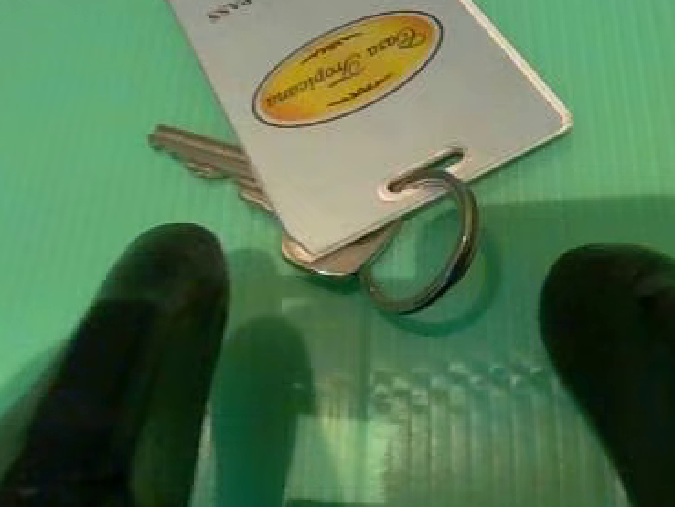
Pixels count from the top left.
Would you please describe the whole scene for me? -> A white card with a yellow oval logo lies on a green, ribbed surface, seen upside down. A metal ring passes through a slot in the card, and a key sits partly beneath it. Two dark gripper fingers reach in from the bottom of the view.
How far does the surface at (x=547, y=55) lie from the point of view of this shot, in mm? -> 131
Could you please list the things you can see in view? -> A card, a key, a metal ring, two dark gripper fingers, and a green surface.
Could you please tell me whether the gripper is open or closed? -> The gripper is open, with its two fingers spread apart.
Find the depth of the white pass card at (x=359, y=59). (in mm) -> 136
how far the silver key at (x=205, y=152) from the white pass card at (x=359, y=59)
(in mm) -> 33
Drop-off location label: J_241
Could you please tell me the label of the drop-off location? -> The drop-off location label is J_241.
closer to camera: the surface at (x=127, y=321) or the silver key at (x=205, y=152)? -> surface at (x=127, y=321)
